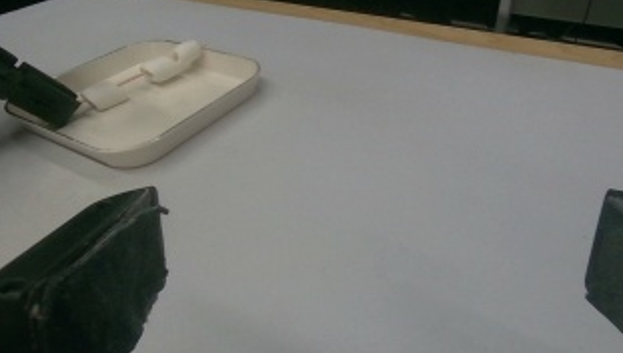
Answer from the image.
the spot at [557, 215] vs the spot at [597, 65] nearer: The spot at [557, 215]
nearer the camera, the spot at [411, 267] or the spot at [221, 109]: The spot at [411, 267]
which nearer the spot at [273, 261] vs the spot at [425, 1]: The spot at [273, 261]
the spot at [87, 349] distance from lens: 6 cm
